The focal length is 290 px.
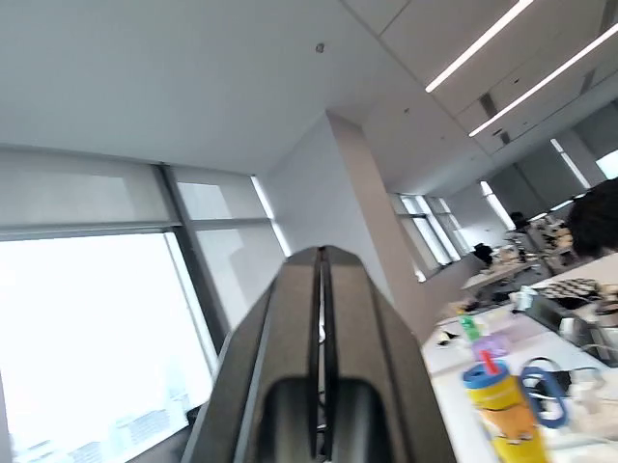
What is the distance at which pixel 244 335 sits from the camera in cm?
6.5

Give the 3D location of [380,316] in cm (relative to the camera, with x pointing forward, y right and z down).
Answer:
(6.6, 1.5, 1.6)

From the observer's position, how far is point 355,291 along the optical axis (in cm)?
7.0

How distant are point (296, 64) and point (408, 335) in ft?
7.676

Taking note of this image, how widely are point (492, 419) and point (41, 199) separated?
230.0 cm

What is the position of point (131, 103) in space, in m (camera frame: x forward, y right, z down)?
(1.791, -1.114, -0.864)

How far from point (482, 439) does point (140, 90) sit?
2.230 metres

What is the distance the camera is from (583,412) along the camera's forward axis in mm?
532

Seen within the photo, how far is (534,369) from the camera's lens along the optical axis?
48.8cm

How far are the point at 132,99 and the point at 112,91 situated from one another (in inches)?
4.47

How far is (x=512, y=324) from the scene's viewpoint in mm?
1119

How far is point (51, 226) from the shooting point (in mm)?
1676

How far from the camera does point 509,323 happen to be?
114.6cm

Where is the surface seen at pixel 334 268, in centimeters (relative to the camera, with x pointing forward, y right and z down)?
(7.6, 0.5, 0.6)

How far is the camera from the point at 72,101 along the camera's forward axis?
162.5 centimetres

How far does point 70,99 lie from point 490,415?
2264 mm

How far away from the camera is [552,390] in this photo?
47.6 cm

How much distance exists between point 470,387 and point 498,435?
0.081 meters
